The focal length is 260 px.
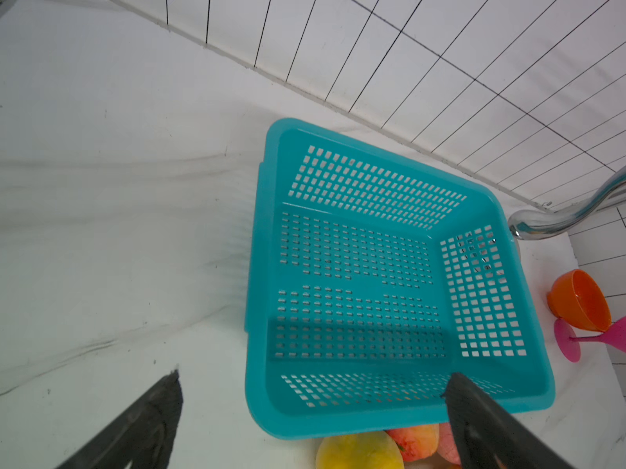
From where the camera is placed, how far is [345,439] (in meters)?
0.236

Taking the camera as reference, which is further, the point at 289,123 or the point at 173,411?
the point at 289,123

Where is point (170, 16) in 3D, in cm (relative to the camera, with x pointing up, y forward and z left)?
(30.4, 38.6, 21.2)

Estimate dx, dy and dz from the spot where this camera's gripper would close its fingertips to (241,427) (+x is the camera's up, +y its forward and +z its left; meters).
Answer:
(-0.121, 0.152, 0.065)

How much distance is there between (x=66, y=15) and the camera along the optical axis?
0.318m

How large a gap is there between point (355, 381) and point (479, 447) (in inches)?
8.44

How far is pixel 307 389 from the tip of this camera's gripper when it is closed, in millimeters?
161

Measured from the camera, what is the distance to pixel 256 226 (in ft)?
0.702

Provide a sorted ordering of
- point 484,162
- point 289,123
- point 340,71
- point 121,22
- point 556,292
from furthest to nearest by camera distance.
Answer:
point 484,162 → point 556,292 → point 340,71 → point 121,22 → point 289,123

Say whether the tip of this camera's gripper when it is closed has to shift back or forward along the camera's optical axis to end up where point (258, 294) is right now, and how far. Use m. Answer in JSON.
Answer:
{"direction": "forward", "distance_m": 0.099}

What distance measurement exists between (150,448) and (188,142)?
12.53 inches

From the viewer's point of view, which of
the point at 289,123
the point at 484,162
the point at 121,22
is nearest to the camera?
the point at 289,123

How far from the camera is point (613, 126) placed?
1.616 feet

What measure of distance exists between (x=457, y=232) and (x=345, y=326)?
0.237 metres

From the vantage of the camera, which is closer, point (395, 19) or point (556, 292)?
point (395, 19)

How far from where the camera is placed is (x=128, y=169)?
0.284 metres

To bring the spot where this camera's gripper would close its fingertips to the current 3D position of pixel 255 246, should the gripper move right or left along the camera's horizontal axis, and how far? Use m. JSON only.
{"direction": "left", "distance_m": 0.042}

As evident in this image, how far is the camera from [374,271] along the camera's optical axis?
0.377 metres

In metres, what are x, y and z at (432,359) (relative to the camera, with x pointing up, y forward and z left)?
(-0.162, 0.368, -0.164)

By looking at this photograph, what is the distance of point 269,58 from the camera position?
1.427 feet

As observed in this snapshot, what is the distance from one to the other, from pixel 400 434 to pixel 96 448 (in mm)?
272

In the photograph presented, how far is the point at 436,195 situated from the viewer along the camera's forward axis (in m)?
0.376

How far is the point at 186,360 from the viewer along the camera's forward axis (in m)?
0.245

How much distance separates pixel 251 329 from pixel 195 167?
218 mm

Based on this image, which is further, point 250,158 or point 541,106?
point 541,106

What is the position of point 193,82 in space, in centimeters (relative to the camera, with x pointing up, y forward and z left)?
(20.0, 36.3, 16.7)

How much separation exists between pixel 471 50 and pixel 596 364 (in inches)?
24.44
